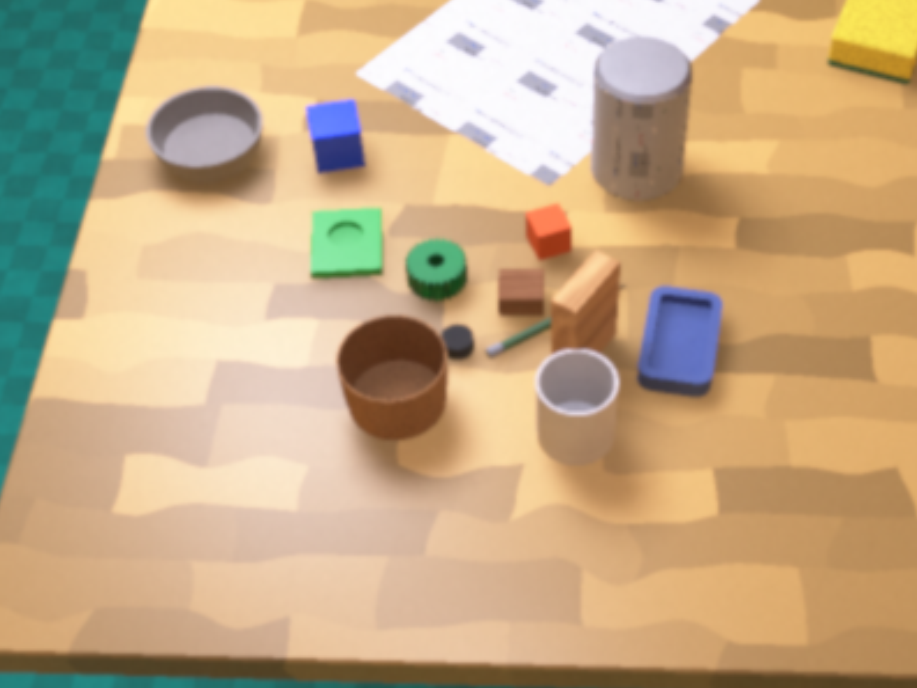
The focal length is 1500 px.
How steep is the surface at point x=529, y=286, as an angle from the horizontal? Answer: 1°.
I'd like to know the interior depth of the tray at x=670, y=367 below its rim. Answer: 9 millimeters.
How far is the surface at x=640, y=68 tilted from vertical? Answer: 90°.
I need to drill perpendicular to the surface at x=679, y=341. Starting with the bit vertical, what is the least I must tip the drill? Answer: 0°.
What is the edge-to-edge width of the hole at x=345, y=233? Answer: 27 millimeters.
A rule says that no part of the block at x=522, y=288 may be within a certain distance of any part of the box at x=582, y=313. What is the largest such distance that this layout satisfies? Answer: 33 millimeters.
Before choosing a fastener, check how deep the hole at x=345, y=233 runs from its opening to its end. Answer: 6 millimeters.
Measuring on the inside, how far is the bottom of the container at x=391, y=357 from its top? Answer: 47 millimeters.
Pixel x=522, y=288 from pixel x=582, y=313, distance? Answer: 93 millimeters.
